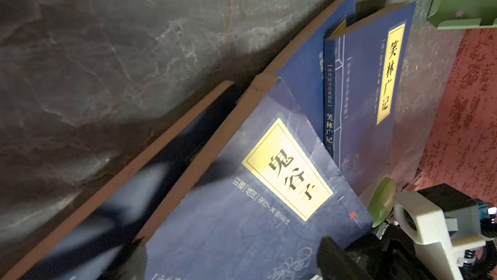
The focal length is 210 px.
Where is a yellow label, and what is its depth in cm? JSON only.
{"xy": [277, 161], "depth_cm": 12.5}
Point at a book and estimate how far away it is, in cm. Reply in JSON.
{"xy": [50, 277], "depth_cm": 8.6}
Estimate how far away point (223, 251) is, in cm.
12.8
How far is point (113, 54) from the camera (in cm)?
8.8
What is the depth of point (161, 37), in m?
0.097
